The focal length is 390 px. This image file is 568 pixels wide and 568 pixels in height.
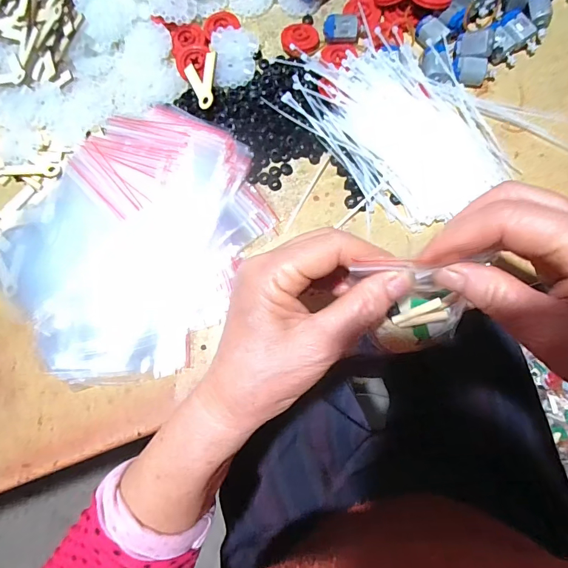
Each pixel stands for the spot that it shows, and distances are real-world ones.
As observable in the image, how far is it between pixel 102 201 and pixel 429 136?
0.877ft

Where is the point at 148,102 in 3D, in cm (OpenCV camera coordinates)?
(-11.7, -15.6, 34.0)

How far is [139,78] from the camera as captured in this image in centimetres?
34.6

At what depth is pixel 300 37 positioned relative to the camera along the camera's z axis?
340mm

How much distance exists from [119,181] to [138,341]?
0.13 meters

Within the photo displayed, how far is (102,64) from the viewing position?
0.35 meters

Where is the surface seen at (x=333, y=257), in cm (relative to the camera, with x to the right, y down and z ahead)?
(2.5, -1.3, 20.0)

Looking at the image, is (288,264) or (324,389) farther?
(324,389)

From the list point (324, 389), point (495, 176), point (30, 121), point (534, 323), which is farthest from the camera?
point (324, 389)

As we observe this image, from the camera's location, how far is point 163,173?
1.038ft

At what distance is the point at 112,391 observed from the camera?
306mm

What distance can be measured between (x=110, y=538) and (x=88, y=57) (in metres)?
0.38

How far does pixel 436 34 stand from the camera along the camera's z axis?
318mm

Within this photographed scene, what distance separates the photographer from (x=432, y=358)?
47.5cm

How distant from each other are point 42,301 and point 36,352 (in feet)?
0.14

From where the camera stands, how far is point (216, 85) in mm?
328

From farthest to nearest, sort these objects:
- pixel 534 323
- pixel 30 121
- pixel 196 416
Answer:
1. pixel 30 121
2. pixel 196 416
3. pixel 534 323

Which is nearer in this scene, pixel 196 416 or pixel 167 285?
pixel 196 416

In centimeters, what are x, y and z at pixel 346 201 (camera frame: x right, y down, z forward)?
(4.9, -6.5, 31.4)

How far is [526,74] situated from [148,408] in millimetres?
401

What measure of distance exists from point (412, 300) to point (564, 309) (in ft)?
0.28

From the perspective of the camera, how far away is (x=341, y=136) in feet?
1.01

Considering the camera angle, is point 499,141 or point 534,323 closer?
point 534,323
